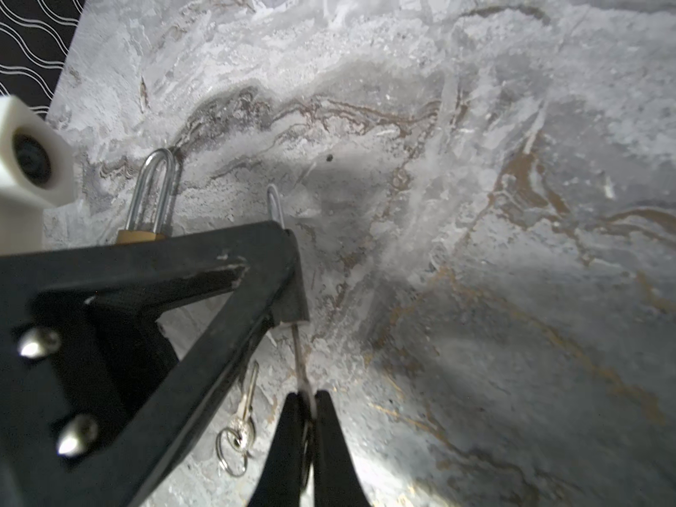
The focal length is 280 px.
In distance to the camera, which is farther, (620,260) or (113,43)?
(113,43)

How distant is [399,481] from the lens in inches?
4.84

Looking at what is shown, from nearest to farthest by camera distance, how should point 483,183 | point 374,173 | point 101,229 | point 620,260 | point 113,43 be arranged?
point 620,260, point 483,183, point 374,173, point 101,229, point 113,43

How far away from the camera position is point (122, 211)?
251 mm

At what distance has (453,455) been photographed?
0.387ft

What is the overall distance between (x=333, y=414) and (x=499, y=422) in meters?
0.071

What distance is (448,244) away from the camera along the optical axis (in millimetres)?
132

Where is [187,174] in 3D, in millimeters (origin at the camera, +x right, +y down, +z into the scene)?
(-124, -61, 219)

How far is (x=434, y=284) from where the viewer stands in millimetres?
132

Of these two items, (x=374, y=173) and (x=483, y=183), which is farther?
(x=374, y=173)

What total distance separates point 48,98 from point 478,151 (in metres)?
0.688

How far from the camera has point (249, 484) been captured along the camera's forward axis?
14.8 centimetres

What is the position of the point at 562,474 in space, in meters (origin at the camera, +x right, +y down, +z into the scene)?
(0.074, 0.069, 0.106)

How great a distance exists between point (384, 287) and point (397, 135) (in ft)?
0.246

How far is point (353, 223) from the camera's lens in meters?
0.153

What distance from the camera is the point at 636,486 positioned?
0.326ft

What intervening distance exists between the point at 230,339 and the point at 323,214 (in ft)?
0.330
